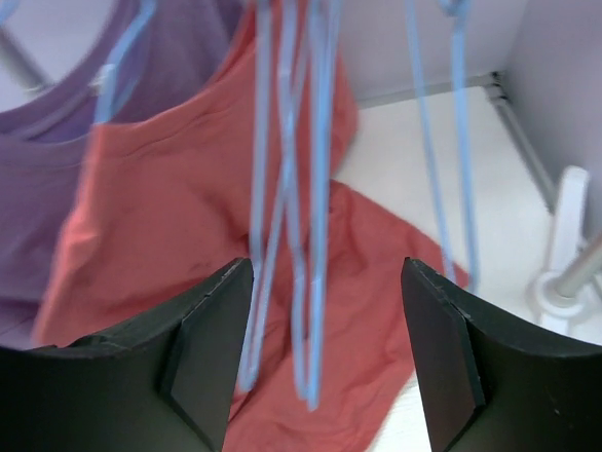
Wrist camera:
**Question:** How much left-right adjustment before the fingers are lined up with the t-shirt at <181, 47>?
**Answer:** Left: 0.144 meters.

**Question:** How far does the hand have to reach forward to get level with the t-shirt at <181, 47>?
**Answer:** 0.297 meters.

